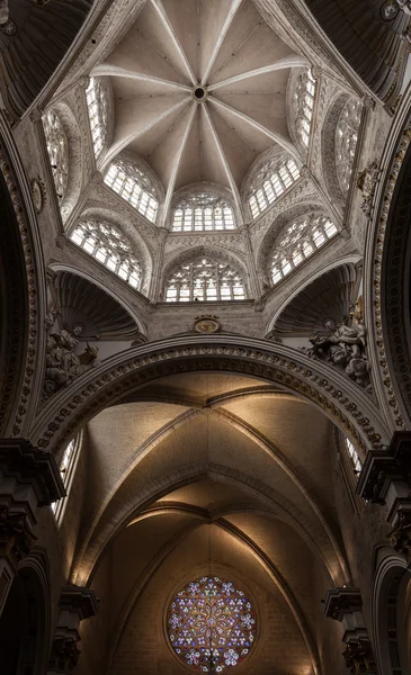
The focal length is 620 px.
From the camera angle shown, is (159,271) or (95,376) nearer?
(95,376)

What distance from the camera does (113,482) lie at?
19.2 m

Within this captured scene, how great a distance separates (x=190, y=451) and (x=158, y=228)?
7603 millimetres

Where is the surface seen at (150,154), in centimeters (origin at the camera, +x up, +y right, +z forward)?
(720, -217, 2423)

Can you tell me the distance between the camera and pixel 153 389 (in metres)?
18.4

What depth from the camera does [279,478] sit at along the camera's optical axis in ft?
65.3

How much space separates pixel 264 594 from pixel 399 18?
20.3 m

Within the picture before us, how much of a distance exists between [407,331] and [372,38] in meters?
6.38

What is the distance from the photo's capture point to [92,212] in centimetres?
1911

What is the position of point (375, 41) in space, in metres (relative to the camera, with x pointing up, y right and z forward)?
(6.33, 3.63, 13.14)

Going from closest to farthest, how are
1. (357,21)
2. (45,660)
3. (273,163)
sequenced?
1. (357,21)
2. (45,660)
3. (273,163)

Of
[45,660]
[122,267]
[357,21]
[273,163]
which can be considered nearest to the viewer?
[357,21]

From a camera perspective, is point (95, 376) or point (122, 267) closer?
point (95, 376)

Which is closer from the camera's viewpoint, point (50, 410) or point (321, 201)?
point (50, 410)

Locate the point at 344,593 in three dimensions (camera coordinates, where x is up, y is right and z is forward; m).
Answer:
(-6.98, 3.77, 16.78)

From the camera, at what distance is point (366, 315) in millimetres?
14414

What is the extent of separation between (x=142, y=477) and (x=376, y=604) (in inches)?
320

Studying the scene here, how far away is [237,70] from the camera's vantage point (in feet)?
74.0

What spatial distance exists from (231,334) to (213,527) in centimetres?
1122

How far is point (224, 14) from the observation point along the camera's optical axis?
2130 centimetres

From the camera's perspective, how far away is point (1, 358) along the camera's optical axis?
13797 mm

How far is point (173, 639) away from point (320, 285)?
14.9 meters

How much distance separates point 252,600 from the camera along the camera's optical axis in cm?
2402
